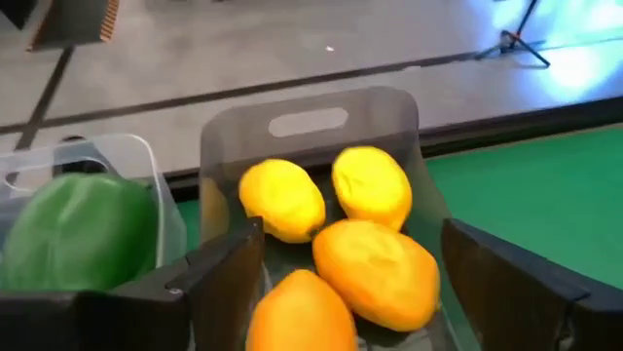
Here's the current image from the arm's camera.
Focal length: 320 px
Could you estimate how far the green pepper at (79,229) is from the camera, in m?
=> 0.160 metres
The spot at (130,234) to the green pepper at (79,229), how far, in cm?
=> 2.4 centimetres
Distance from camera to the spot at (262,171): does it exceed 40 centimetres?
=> no
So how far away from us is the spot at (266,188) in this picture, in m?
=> 0.208 metres
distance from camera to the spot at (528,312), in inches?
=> 2.6 inches
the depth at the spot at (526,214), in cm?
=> 25.2 centimetres
